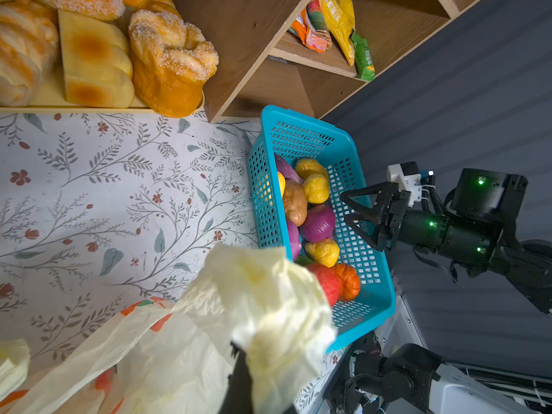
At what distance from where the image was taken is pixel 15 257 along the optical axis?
21.3 centimetres

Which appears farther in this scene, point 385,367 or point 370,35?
point 370,35

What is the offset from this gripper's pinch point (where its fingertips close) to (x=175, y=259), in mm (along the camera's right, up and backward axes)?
(-134, -19, -225)

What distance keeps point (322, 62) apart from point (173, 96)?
241 millimetres

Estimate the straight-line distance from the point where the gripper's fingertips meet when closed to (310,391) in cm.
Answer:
41.1

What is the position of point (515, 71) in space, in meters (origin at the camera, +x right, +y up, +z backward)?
(0.425, 0.226, -0.455)

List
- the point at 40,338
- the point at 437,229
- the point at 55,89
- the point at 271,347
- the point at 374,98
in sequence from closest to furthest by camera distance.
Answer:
the point at 271,347
the point at 40,338
the point at 55,89
the point at 437,229
the point at 374,98

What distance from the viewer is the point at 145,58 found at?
0.282 metres

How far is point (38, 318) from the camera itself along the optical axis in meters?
0.214

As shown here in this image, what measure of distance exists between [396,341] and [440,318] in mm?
149

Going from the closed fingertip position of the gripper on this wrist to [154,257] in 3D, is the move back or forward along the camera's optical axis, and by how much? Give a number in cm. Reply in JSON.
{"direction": "forward", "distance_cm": 20.7}

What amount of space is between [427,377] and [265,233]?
330mm

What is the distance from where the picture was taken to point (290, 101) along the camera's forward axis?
0.570m

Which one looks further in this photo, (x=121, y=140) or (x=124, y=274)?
(x=121, y=140)

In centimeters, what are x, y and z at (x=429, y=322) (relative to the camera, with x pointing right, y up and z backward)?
(42.9, -30.6, -69.7)

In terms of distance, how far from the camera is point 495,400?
0.349m

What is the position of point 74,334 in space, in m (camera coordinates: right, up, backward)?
(-0.216, -0.128, -0.229)

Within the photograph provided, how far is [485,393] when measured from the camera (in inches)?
14.18

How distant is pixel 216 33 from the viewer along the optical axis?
35.5 centimetres

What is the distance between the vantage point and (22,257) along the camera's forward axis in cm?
21.6

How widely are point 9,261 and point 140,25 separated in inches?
11.65

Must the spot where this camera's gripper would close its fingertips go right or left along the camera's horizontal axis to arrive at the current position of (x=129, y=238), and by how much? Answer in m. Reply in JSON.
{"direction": "left", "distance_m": 0.182}

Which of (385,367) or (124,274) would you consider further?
(385,367)

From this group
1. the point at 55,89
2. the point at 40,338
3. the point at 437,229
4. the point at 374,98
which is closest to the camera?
the point at 40,338

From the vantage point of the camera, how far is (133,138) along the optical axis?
1.054 feet

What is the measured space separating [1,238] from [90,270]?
0.276 ft

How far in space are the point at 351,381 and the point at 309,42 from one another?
567mm
